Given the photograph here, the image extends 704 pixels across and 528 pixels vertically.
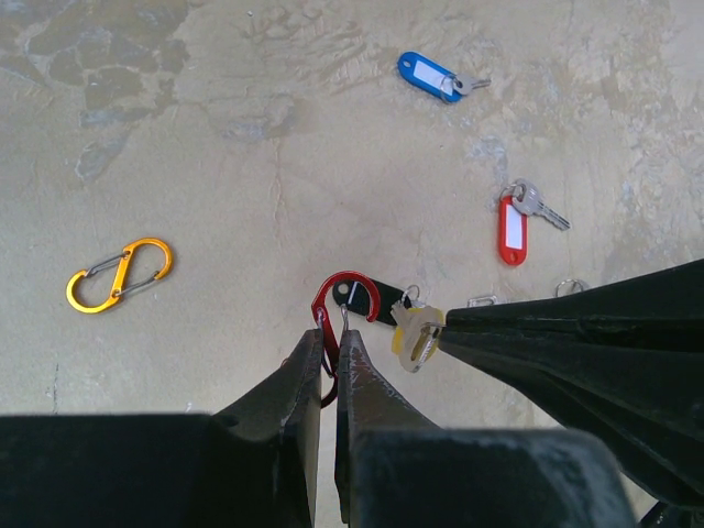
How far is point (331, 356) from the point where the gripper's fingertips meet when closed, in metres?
0.028

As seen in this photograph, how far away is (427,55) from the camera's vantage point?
0.283m

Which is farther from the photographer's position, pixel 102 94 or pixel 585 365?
pixel 102 94

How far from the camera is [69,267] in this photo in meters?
0.207

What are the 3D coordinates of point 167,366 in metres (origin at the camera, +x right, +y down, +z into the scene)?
(-0.097, 0.051, 0.217)

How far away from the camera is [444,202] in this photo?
0.908 ft

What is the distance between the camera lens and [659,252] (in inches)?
13.09

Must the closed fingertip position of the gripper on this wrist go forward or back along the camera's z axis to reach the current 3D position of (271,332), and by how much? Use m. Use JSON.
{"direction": "forward", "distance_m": 0.087}

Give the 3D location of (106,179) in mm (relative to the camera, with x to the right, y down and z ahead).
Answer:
(-128, -45, 216)

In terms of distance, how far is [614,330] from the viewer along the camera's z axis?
3.89 inches

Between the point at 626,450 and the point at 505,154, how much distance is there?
0.734 feet

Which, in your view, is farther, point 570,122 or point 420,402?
point 570,122

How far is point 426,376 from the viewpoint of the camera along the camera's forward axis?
261 mm

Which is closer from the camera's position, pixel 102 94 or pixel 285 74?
pixel 102 94

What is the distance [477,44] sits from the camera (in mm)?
297

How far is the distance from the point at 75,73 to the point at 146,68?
0.034 meters

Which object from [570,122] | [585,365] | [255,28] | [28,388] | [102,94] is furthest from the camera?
[570,122]

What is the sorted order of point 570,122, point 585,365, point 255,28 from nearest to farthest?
point 585,365 → point 255,28 → point 570,122

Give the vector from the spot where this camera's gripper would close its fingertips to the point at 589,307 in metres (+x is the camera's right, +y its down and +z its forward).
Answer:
(0.065, -0.015, -0.044)

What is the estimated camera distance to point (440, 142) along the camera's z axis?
280 mm

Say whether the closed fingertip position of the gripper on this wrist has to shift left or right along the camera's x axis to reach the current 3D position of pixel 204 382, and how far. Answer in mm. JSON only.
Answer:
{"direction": "left", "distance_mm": 72}

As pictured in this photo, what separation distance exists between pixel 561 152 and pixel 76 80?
309mm

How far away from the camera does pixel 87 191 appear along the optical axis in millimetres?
213

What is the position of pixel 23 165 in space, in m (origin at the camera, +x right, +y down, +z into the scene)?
(-0.162, -0.050, 0.206)

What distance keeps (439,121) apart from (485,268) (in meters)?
0.102

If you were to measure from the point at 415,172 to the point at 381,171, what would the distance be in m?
0.023

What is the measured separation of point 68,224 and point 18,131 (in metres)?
0.051
